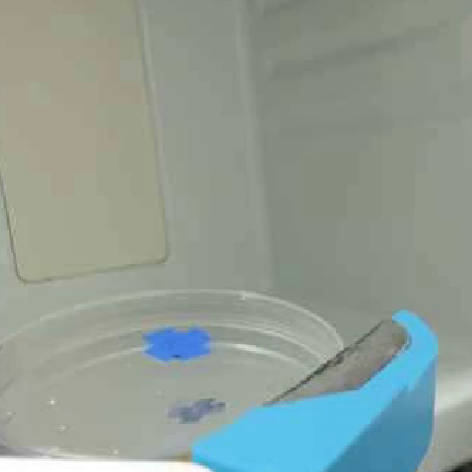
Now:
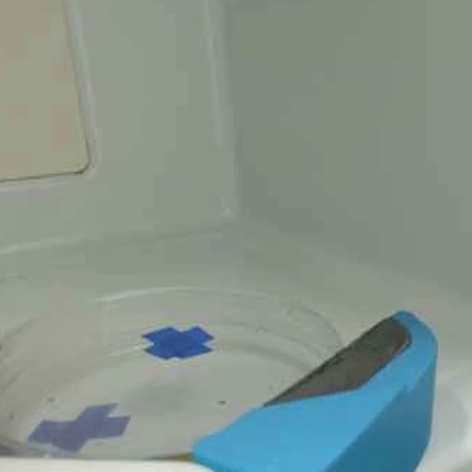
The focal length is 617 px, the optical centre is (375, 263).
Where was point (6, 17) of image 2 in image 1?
[112, 157]
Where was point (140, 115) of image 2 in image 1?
[200, 217]
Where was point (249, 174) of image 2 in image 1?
[279, 255]
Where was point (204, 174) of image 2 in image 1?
[245, 257]
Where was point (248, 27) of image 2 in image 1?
[277, 153]
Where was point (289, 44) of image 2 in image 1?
[307, 165]
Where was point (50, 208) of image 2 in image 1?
[137, 287]
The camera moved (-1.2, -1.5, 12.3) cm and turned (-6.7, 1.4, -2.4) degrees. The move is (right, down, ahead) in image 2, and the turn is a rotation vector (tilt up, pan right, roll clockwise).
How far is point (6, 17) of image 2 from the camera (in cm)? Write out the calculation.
Match in image 1: (112, 157)
Lens distortion: too large to triangulate
Estimated depth ≈ 31.9 cm
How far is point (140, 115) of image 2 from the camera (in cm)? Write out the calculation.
Match in image 1: (200, 217)
Lens distortion: small
Corrected for the turn = (200, 217) rotated by (6.7, -1.4, 2.4) degrees = (184, 135)
Disparity in x = 184 - 140 = 44 px
Pixels from centre = 184 - 375 = -191 px
Depth = (focal length · move right - pixels from centre · move ahead) / disparity = (617 · (-1.2) - (-191) · 12.3) / 44 = (-740.4 - (-2349.3)) / 44 = 1608.9 / 44 = 36.6 cm
